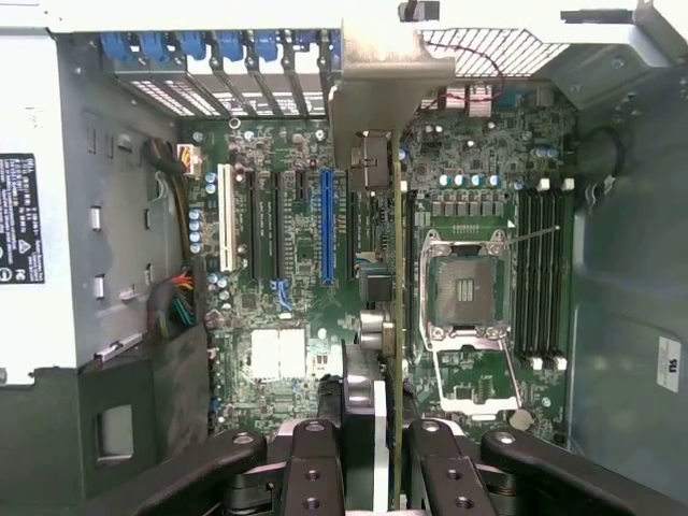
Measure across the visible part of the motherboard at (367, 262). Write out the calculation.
Physical size ~ 30.7 cm
Endpoints: (203, 260), (569, 265)
Size in pixels = sqrt((569 - 203)**2 + (265 - 260)**2) = 366 px
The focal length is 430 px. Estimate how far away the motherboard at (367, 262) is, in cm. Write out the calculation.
Distance from the camera = focal length * physical size / size in pixels = 430 * 30.7 / 366 = 36.1 cm
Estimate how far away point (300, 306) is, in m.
0.358
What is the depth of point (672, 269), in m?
0.240
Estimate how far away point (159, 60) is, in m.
0.232
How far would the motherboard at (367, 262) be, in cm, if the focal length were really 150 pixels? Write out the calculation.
Distance from the camera = focal length * physical size / size in pixels = 150 * 30.7 / 366 = 12.6 cm
